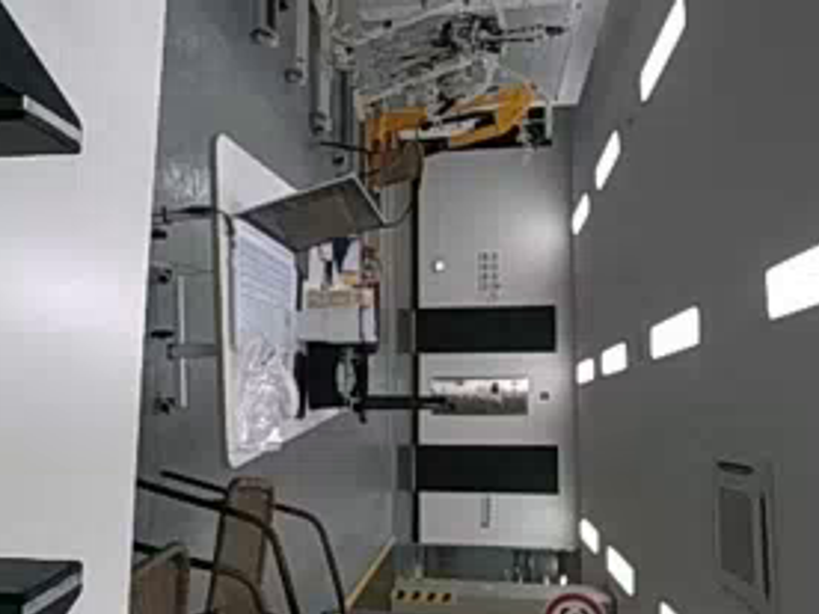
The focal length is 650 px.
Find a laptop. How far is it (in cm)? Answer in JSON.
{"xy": [327, 215], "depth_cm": 126.8}
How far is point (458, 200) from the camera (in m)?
9.993
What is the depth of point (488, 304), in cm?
995.5
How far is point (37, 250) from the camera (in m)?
0.499
